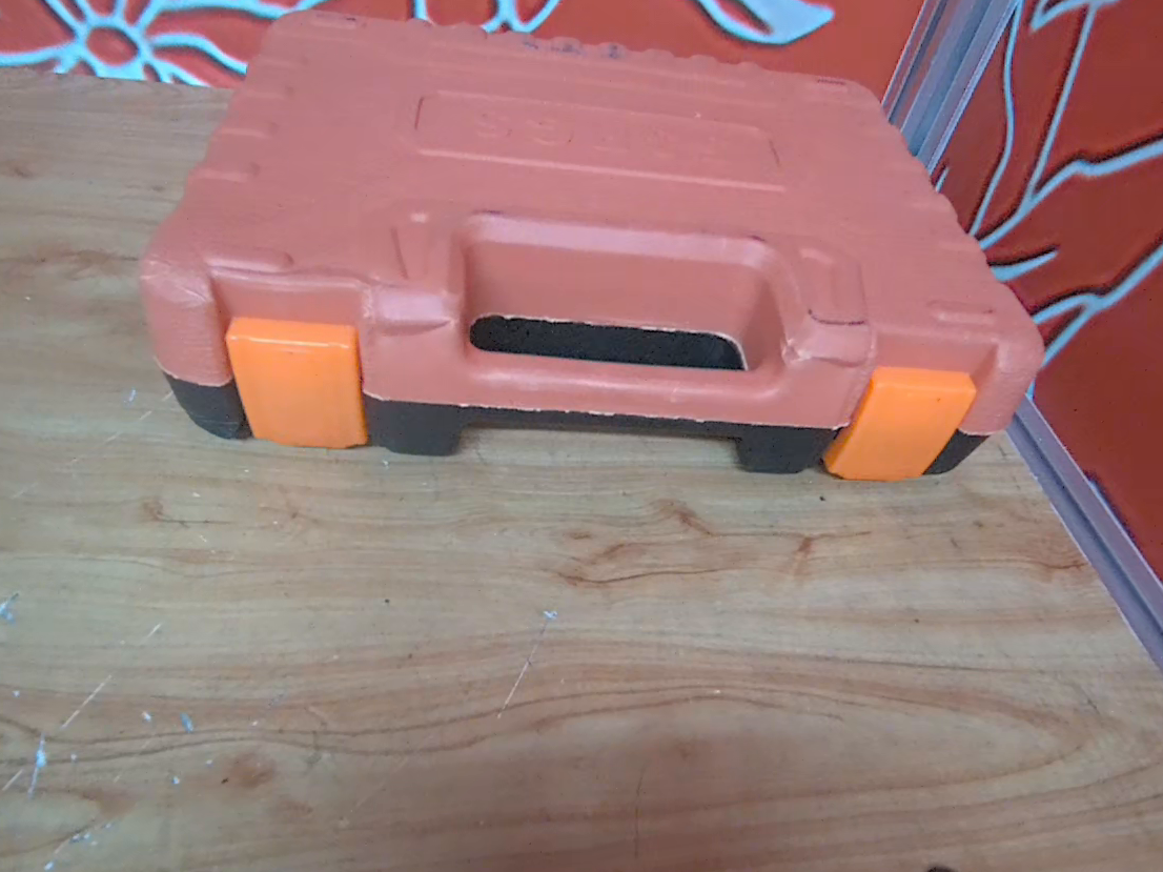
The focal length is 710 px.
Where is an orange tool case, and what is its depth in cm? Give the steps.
Pixel: (476, 226)
Edges: (173, 213), (1020, 305)
Size in pixels = sqrt((1020 - 173)^2 + (305 - 213)^2) = 852 px
Actual size ≈ 26.4 cm
Depth = focal length * actual size / size in pixels = 710 * 26.4 / 852 = 22.0 cm
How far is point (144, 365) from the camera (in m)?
0.24
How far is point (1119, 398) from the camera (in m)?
0.31
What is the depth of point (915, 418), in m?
0.23
